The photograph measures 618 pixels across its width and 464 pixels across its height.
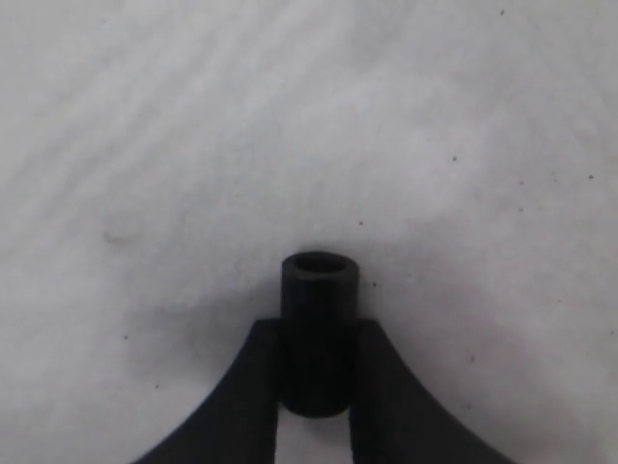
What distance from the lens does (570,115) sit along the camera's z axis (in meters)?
0.109

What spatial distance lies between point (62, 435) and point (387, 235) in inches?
4.16

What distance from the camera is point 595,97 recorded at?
108mm

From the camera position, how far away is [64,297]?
12.1 cm

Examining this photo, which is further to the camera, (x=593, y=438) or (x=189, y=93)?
(x=593, y=438)

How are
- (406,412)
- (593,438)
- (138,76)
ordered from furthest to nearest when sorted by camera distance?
(593,438) → (138,76) → (406,412)

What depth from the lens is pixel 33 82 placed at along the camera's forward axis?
0.108 m

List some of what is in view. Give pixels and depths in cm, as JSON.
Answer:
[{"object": "bench", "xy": [192, 145], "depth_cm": 11.1}, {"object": "black sleeve", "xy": [320, 309], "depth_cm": 10.2}]

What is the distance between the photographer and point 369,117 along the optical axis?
110 mm

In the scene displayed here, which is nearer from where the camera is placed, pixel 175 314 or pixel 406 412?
pixel 406 412

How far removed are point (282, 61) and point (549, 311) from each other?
92 millimetres

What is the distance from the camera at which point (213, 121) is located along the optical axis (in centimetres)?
11.0

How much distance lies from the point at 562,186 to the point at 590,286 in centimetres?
2.8

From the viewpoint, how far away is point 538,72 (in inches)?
4.21

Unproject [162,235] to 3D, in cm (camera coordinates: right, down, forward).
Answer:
(-3.7, 0.6, 11.7)

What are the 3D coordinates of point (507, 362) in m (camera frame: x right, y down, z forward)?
(0.051, 0.040, 0.126)

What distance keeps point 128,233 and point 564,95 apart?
108mm

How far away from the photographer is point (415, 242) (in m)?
0.117
